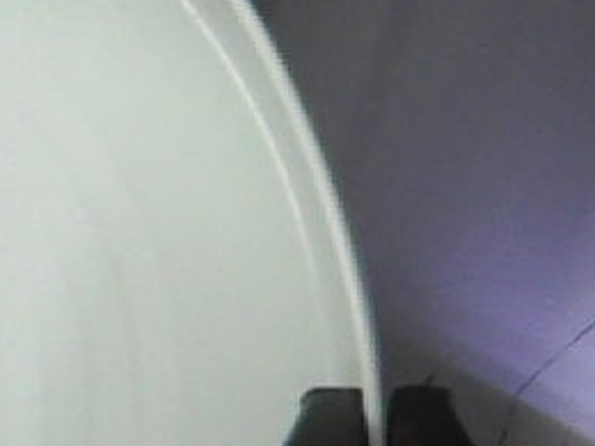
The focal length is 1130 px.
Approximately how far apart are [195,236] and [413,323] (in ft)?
4.93

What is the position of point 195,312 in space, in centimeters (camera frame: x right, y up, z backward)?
(-1.3, -1.1, -14.3)

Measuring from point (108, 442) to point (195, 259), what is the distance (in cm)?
2.7

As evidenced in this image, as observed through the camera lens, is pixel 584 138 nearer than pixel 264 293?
No

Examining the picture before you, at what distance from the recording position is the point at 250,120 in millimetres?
140

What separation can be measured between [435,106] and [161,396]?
3.134 feet

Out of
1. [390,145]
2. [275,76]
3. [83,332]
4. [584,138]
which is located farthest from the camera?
[390,145]

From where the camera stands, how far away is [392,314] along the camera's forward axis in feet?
5.57

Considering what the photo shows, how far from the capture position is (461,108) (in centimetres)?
101.4

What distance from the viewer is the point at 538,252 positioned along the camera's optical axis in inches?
39.87

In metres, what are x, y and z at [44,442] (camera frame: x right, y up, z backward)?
(-0.033, -0.029, -0.151)

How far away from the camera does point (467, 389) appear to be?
1.61m

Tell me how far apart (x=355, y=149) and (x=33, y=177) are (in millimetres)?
1487

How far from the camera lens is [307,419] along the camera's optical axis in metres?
0.11

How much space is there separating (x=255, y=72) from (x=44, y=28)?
0.104 feet

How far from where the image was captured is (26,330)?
15.2cm

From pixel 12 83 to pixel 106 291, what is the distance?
0.03 meters

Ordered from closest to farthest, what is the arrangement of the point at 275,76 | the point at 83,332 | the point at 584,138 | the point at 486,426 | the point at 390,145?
the point at 275,76
the point at 83,332
the point at 584,138
the point at 390,145
the point at 486,426

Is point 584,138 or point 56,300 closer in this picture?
point 56,300

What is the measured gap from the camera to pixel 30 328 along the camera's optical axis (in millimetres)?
151

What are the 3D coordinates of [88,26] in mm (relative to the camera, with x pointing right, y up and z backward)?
(-27, 25, -147)

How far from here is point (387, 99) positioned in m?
1.31
